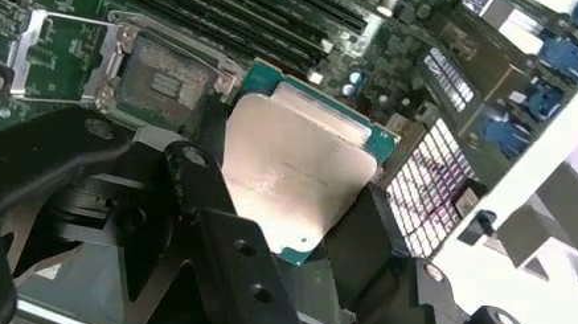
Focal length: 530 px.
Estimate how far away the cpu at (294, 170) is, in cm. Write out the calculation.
Physical span ≈ 4.2 cm
Opposite edges: (225, 130), (351, 203)
Span in the image = sqrt((351 - 225)^2 + (203 - 130)^2) = 146 px
Depth = focal length * physical span / span in the image = 530 * 4.2 / 146 = 15.2 cm
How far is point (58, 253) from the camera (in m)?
0.101
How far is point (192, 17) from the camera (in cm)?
33.9
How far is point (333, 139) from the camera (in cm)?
13.9
